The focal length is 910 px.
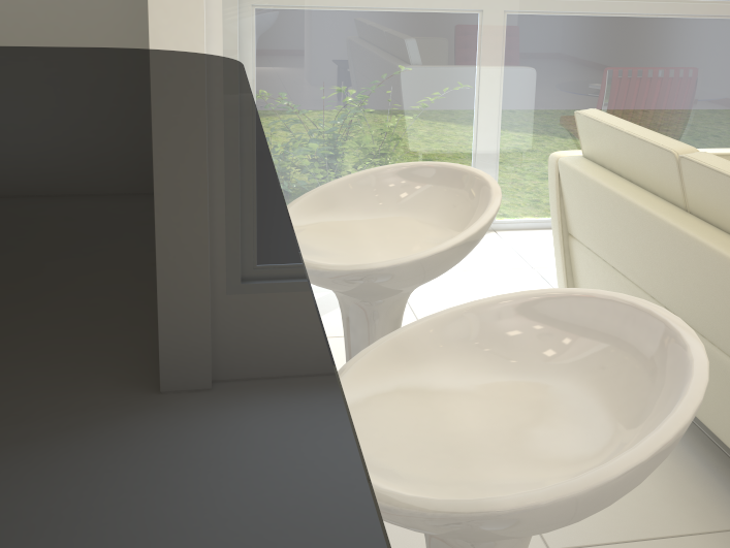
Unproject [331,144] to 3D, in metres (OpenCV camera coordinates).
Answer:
(-0.17, -0.67, 4.72)

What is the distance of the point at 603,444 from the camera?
1021mm

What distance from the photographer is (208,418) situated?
1.38 ft

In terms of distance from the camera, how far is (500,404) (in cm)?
114

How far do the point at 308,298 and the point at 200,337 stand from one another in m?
0.08

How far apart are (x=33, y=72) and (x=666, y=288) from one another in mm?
1840

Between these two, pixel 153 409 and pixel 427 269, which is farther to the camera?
pixel 427 269

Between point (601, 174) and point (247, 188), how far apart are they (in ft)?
7.86

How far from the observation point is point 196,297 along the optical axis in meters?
0.56

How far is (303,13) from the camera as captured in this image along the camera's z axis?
4.47 metres

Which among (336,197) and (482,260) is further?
(482,260)

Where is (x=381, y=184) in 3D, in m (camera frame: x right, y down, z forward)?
(0.03, -0.19, 1.93)

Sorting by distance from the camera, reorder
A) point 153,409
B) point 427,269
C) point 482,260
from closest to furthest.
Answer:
point 153,409, point 427,269, point 482,260

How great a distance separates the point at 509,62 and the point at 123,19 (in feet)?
15.3

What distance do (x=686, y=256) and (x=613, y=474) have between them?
5.70ft

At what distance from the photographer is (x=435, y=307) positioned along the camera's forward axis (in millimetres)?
3906

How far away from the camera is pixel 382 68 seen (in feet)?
15.2

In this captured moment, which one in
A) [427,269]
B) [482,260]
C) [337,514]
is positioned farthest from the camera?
[482,260]

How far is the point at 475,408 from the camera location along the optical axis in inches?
44.4

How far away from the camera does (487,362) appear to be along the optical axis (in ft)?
4.00

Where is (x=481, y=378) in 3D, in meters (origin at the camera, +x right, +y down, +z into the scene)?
(0.15, 0.13, 1.20)

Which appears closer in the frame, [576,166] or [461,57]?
[576,166]

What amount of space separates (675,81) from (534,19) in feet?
2.98
